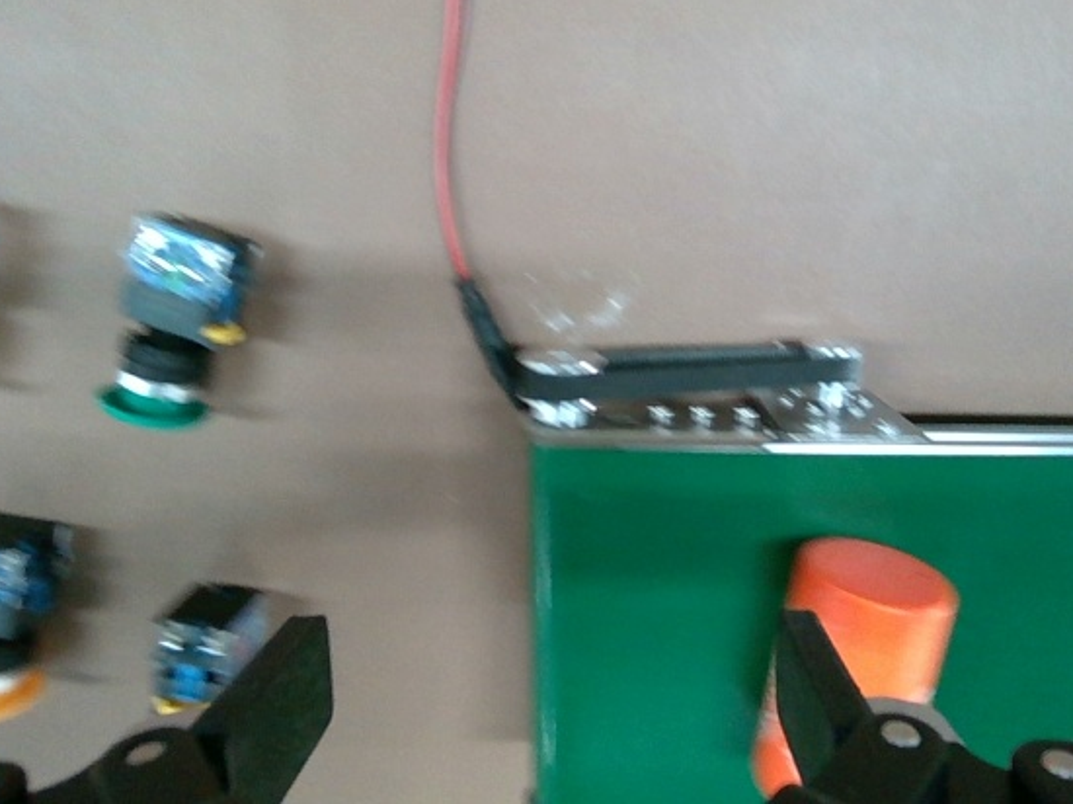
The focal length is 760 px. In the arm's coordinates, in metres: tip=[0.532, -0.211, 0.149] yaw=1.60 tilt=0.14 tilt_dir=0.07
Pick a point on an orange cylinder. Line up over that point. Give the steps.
Orange cylinder: at (886, 609)
Spot straight below the gripper: (572, 470)
Error right in the image ≈ 0.097 m
Error up in the image ≈ -0.037 m
Image right, in the arm's axes = (cos(yaw), sin(yaw)) = (cos(1.60), sin(1.60)) = (-0.029, 1.000)
Image up, in the arm's axes = (-sin(yaw), cos(yaw)) = (-1.000, -0.029)
Move = error right × image right + error up × image up = 0.097 × (-0.029, 1.000) + (-0.037) × (-1.000, -0.029) = (0.034, 0.098) m
Goal = tip + move = (0.532, -0.211) + (0.034, 0.098) = (0.566, -0.113) m
Length of the move = √(0.034² + 0.098²) = 0.104 m
Lined up before the move (within 0.02 m)? 0.104 ≥ 0.02, so no
